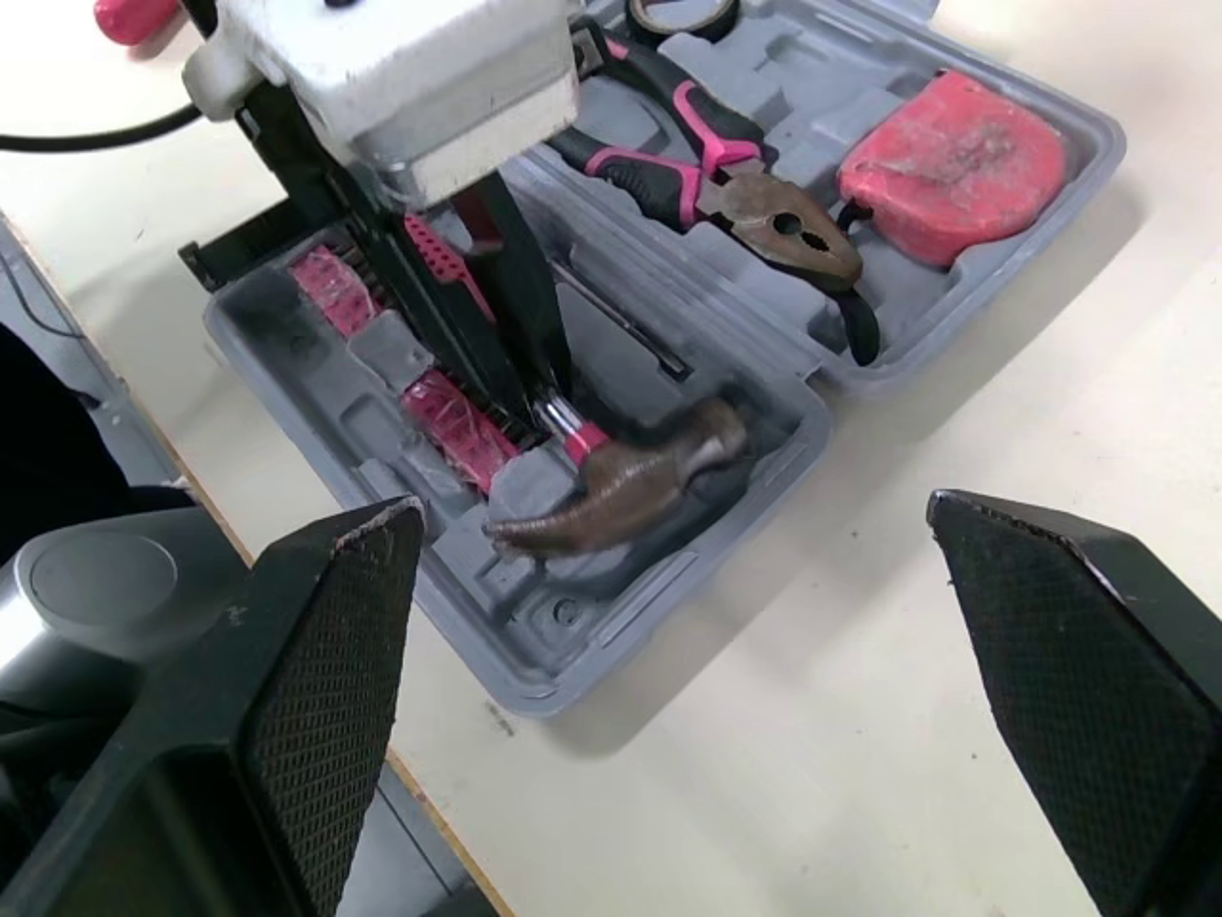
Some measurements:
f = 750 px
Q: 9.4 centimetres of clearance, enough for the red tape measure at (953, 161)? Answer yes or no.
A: Yes.
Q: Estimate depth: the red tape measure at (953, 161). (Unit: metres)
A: 0.22 metres.
